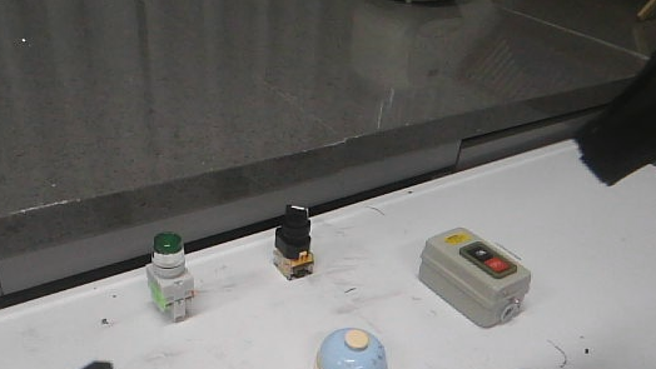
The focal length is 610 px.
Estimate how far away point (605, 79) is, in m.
0.95
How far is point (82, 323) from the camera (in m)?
0.55
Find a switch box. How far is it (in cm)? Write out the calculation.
Pixel: (481, 279)
Opposite edges: (424, 247), (520, 305)
Size in the image = √((520 - 424)² + (305 - 247)²) = 112 px
Physical size ≈ 10.7 cm
Depth = focal length × physical size / size in the image = 610 × 10.7 / 112 = 58.3 cm
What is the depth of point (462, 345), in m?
0.57
